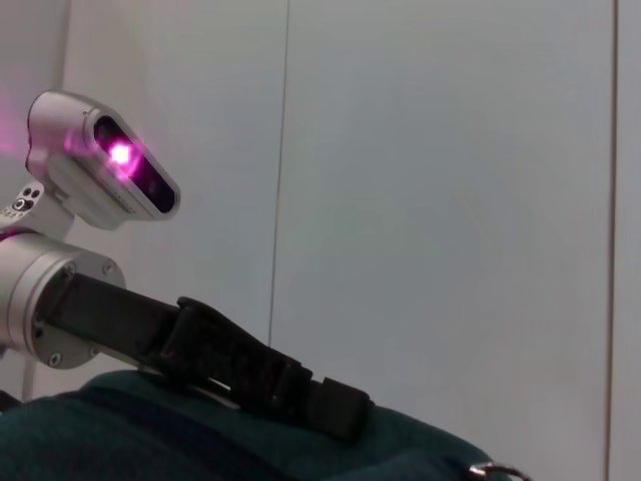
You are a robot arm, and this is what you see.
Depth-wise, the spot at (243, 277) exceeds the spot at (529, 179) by 9.4in.
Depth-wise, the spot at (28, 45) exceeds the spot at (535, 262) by 26.2in.
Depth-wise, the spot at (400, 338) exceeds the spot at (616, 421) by 4.9in.
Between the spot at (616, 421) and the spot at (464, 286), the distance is 5.4in.
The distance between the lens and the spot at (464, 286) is 18.5in.
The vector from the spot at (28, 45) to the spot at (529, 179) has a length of 39.1in.
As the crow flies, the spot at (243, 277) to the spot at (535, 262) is 13.5in.
